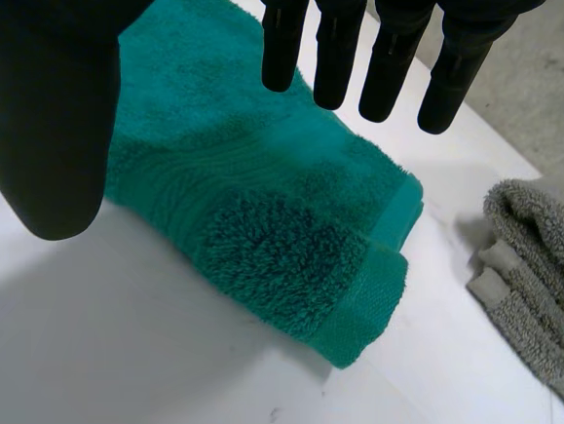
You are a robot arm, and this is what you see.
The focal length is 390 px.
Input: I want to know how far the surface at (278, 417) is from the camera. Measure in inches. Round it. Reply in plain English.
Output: About 5 inches from the camera.
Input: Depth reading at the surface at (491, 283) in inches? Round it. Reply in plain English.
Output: That's 10 inches.
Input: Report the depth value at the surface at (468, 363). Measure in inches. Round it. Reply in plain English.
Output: It's 8 inches away.
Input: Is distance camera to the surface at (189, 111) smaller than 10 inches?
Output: Yes.
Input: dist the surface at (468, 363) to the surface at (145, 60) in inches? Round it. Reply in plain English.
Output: I get 10 inches.
